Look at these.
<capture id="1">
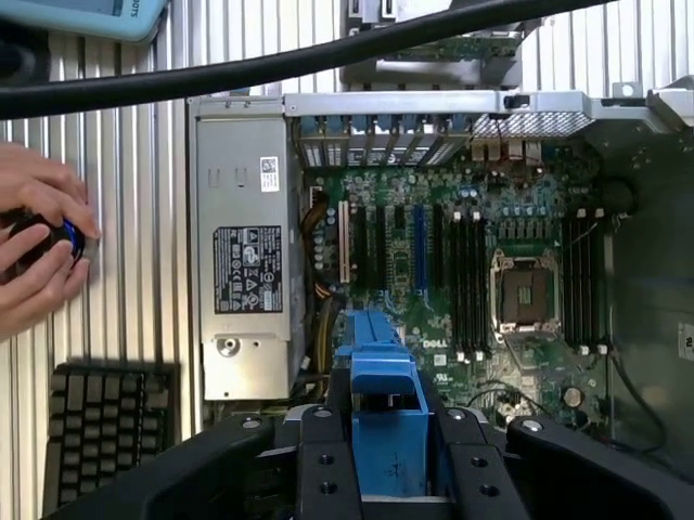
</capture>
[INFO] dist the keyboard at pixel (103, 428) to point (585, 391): 0.526 m.
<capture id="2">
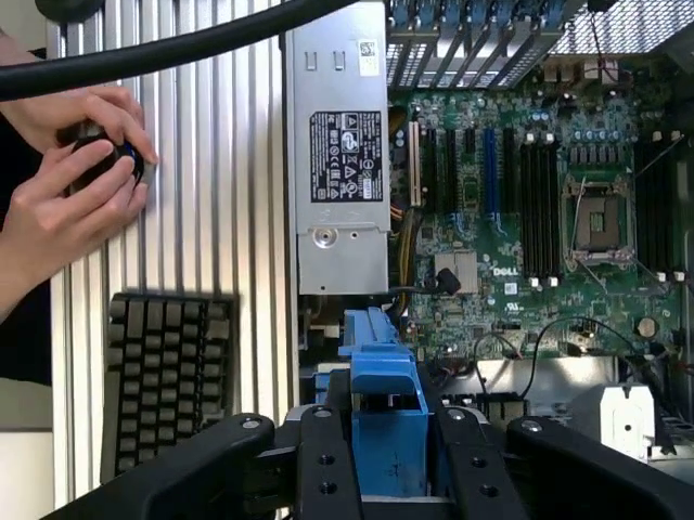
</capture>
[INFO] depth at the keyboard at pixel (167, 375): 0.429 m.
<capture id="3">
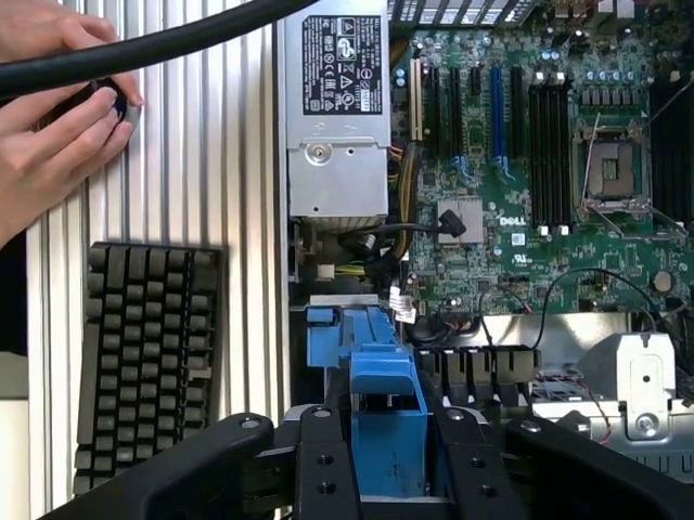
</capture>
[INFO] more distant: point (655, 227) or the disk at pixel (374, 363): Point (655, 227).
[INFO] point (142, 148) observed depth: 0.433 m.
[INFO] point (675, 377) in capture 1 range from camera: 0.372 m.
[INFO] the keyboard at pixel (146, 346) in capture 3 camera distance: 0.400 m.
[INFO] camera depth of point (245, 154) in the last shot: 0.437 m.
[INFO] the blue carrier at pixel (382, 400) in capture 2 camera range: 0.121 m.
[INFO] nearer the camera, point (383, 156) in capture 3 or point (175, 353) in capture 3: Point (383, 156) in capture 3.
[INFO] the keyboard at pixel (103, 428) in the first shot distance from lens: 0.445 m.
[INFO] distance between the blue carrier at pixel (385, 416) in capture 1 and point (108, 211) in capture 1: 0.471 m.
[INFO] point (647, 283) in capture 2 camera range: 0.458 m.
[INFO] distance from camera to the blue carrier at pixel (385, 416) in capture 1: 0.114 m.
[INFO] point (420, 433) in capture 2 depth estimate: 0.112 m.
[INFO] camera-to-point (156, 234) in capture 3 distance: 0.434 m.
